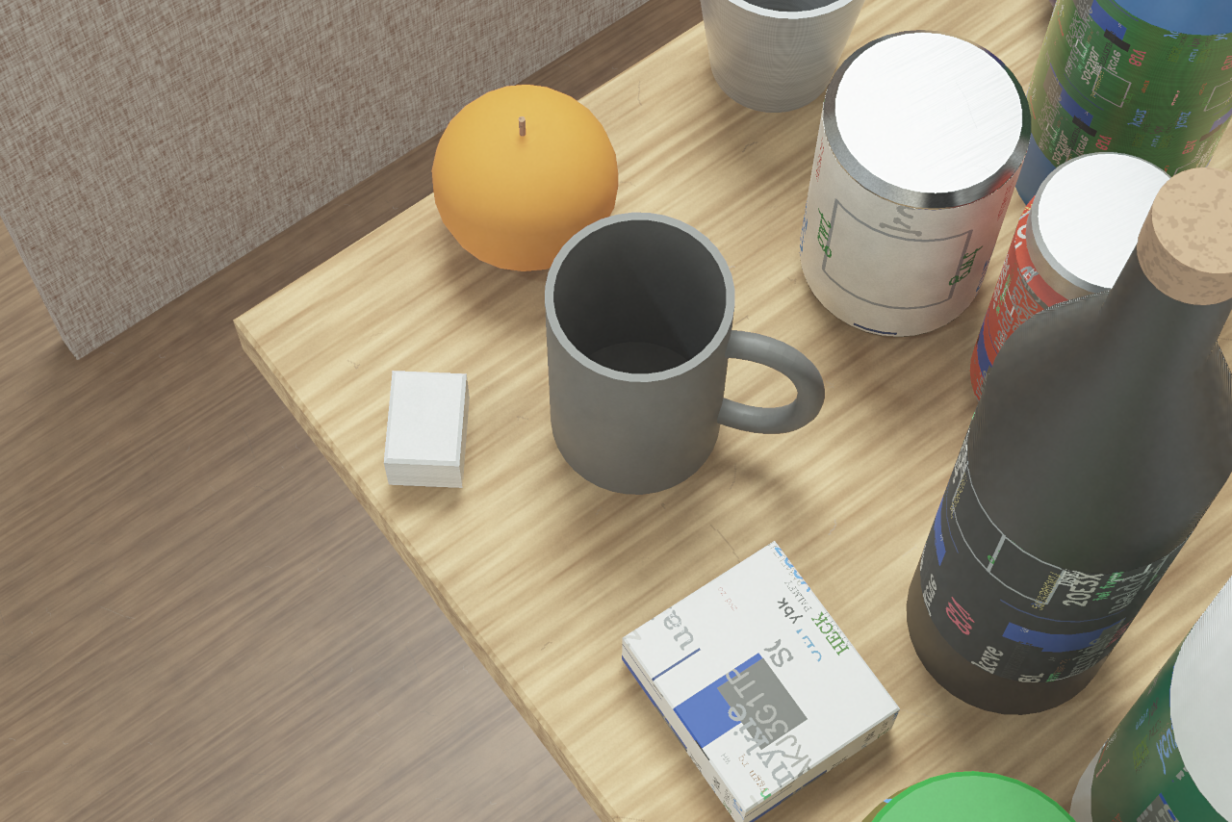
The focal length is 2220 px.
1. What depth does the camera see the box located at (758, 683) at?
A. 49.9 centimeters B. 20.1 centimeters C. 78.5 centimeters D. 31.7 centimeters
C. 78.5 centimeters
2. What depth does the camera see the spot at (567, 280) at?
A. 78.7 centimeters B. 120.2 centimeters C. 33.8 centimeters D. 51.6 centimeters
A. 78.7 centimeters
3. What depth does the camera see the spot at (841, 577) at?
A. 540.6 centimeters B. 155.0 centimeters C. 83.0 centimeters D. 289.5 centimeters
C. 83.0 centimeters
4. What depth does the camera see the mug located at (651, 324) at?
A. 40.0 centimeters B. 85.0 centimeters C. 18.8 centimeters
B. 85.0 centimeters
